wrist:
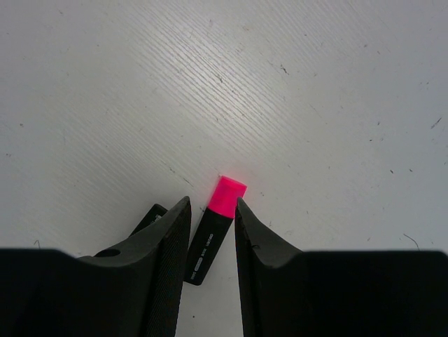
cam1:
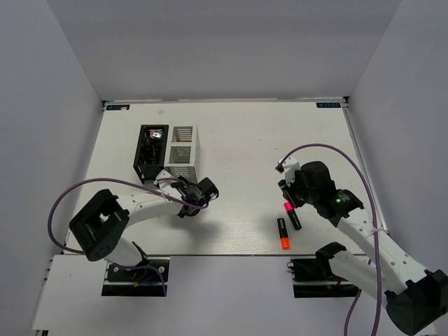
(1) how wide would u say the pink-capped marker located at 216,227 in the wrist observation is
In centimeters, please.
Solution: 2.6 cm
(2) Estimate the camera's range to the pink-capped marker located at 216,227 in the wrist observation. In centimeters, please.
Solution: 25.1 cm
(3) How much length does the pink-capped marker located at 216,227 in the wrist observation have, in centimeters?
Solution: 10.4 cm
